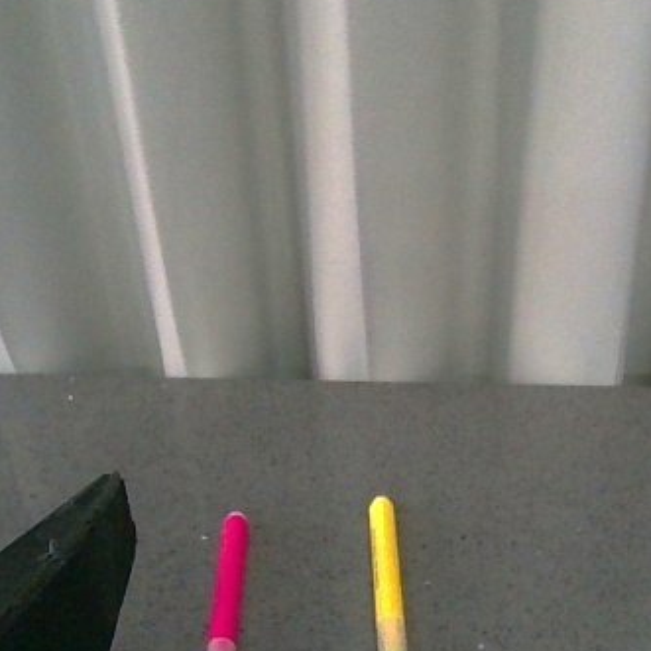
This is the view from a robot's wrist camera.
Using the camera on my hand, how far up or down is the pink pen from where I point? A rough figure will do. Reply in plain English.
The pink pen is 28 cm down.

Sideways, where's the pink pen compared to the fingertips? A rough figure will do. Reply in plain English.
10 cm left, more or less.

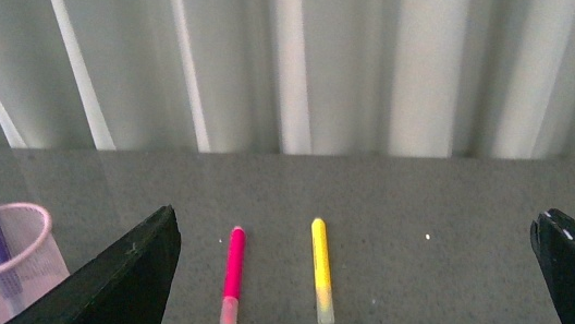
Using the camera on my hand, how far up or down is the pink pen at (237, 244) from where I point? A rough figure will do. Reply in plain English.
The pink pen is 28 cm down.

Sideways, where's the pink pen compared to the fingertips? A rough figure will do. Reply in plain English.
9 cm left, more or less.

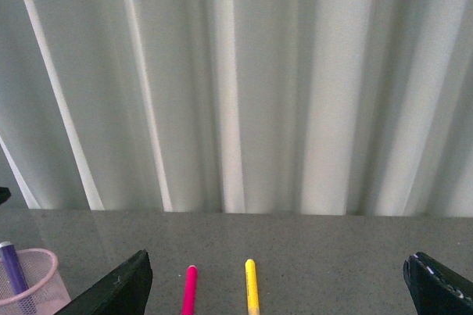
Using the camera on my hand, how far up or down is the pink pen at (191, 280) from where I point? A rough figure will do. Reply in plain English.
The pink pen is 28 cm down.

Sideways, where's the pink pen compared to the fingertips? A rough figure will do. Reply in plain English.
10 cm left, more or less.

